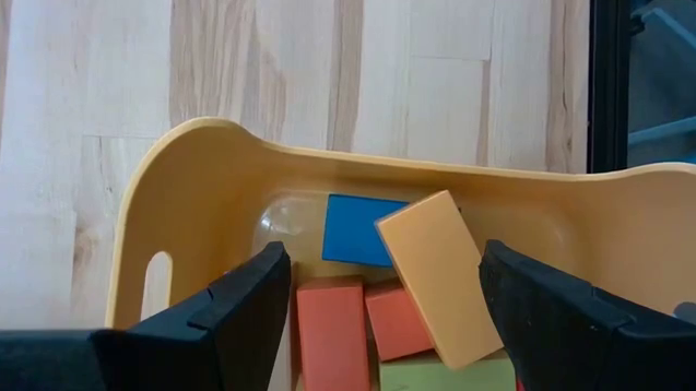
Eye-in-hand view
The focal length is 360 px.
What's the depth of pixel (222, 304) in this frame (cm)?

6.7

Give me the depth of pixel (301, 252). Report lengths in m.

0.191

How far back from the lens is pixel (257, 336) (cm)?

7.7

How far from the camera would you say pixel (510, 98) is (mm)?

198

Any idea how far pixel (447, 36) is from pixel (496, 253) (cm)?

14.9

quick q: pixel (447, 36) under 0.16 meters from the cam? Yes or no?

no

